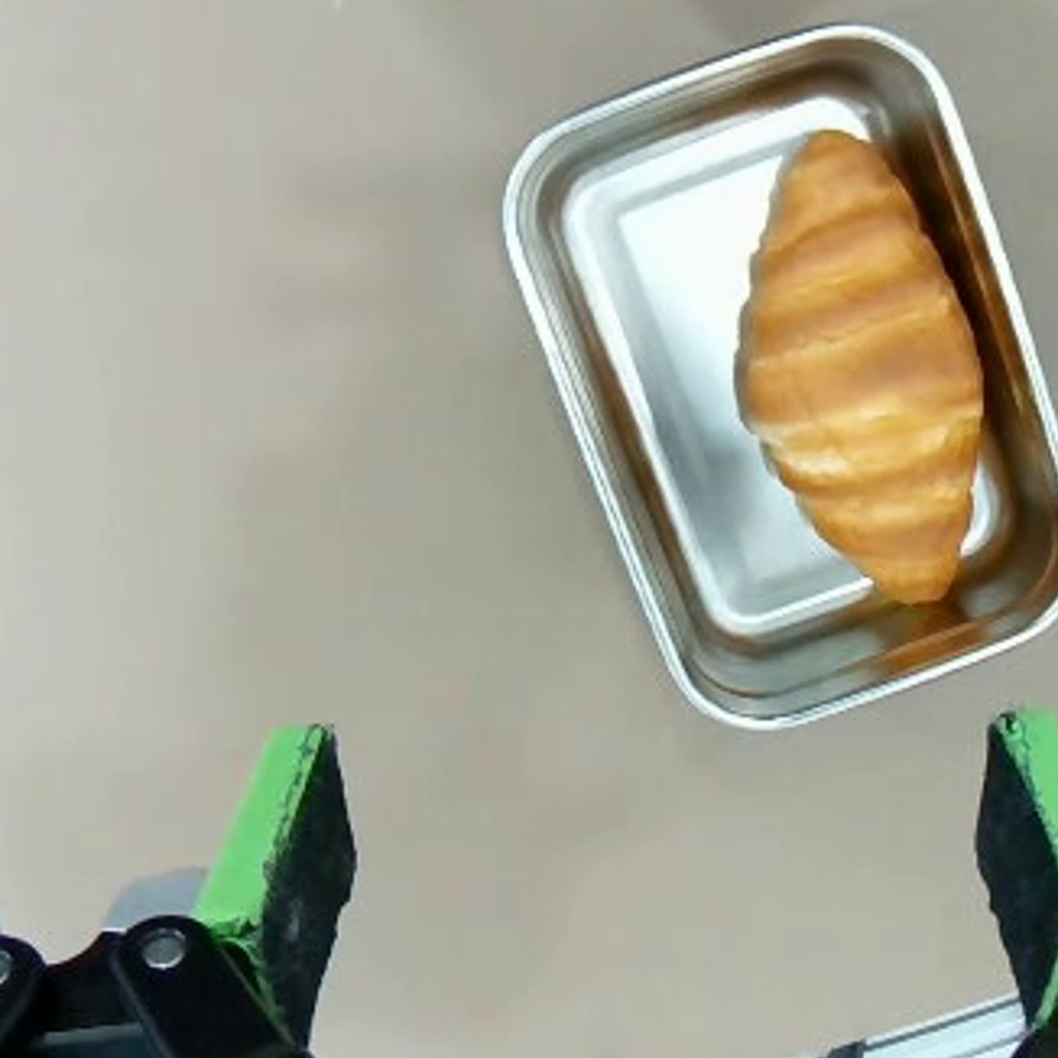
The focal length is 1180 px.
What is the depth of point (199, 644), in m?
0.40
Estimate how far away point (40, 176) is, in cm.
37.1
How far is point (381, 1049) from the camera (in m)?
0.43
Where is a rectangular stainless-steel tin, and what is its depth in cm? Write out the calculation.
Location: (637, 206)
Edge pixels: (584, 454), (1018, 300)
Apparent size = √((1018 − 584)² + (454 − 300)²) = 461 px
True size ≈ 13.1 cm
Depth = focal length × true size / apparent size = 1180 × 13.1 / 461 = 33.5 cm
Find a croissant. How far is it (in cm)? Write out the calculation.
Location: (861, 358)
Edge pixels: (860, 141), (860, 569)
Apparent size = 569 − 141 = 428 px
True size ≈ 12.8 cm
Depth = focal length × true size / apparent size = 1180 × 12.8 / 428 = 35.3 cm
